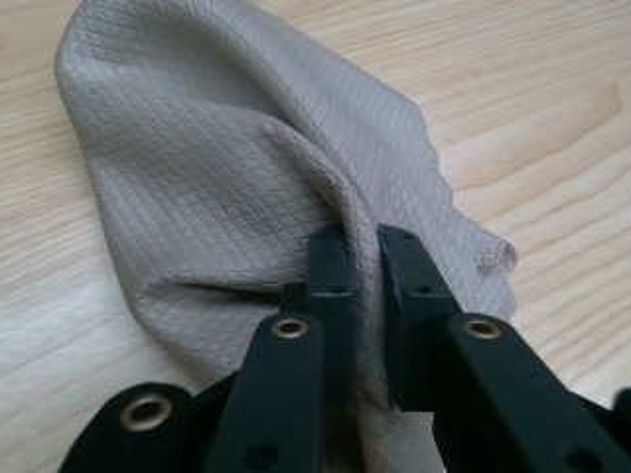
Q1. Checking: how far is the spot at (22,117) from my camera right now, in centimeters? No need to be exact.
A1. 13 centimeters.

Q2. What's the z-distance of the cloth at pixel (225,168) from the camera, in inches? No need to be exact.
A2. 4 inches.

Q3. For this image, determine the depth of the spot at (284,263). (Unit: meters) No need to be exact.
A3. 0.09 meters.

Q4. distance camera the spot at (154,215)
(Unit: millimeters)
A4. 94 millimeters.

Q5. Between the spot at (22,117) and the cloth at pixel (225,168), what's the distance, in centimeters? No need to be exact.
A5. 8 centimeters.

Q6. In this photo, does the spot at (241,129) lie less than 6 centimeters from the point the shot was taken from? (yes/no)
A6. No.

